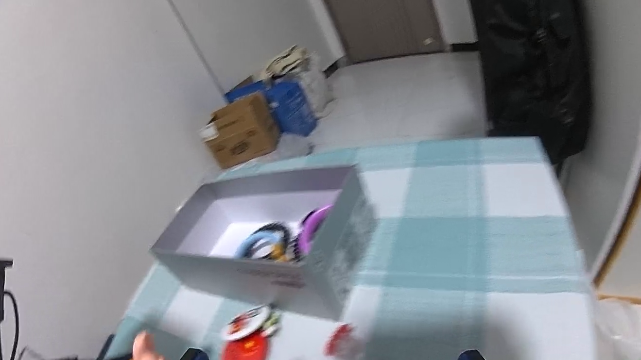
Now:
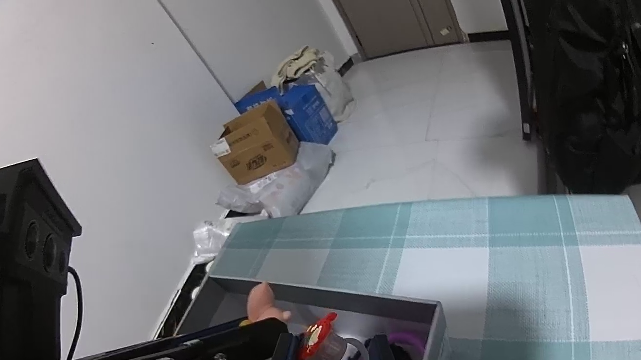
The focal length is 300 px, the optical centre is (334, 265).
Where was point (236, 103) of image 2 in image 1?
[225, 94]
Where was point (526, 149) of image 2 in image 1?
hidden
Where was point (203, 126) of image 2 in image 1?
[193, 115]
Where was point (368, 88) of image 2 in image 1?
[350, 89]
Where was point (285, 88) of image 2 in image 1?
[271, 83]
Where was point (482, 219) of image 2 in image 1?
[410, 153]
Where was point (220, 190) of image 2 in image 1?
[204, 172]
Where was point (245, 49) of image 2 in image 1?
[238, 45]
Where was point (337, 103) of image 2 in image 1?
[319, 101]
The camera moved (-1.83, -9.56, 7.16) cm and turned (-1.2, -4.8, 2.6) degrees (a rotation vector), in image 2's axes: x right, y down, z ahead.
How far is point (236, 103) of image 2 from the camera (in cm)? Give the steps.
In image 1: (225, 94)
Lens distortion: too large to triangulate
Estimated depth ≈ 115.1 cm
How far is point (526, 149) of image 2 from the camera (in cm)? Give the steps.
In image 1: hidden, so can't triangulate
Estimated depth ≈ 79.3 cm
